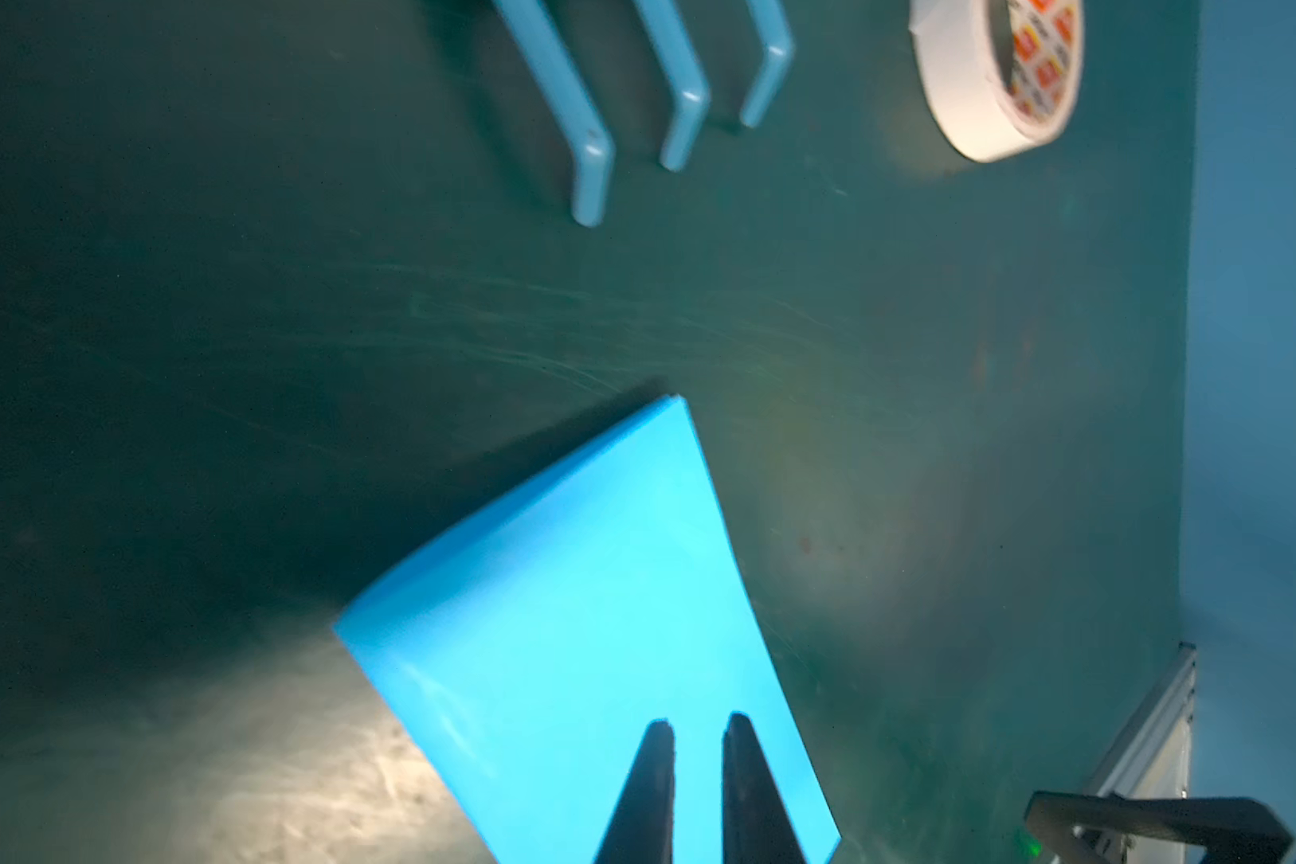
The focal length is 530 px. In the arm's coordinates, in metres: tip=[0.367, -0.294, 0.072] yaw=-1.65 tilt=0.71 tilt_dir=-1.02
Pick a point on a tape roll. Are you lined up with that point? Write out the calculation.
Tape roll: at (1001, 115)
Going straight down, the gripper lands at: (566, 599)
Gap right in the image ~ 0.168 m
Gap up in the image ~ 0.149 m
Image right, in the arm's axes = (cos(yaw), sin(yaw)) = (cos(-1.65), sin(-1.65)) = (-0.079, -0.997)
Image up, in the arm's axes = (-sin(yaw), cos(yaw)) = (0.997, -0.079)
Move = gap right * image right + gap up * image up = 0.168 * (-0.079, -0.997) + 0.149 * (0.997, -0.079) = (0.135, -0.179) m
New position = tip + move = (0.367, -0.294) + (0.135, -0.179) = (0.502, -0.473) m
Distance to move = sqrt(0.135**2 + (-0.179)**2) = 0.224 m
Lined up (within 0.02 m)? 0.224 >= 0.02, so no
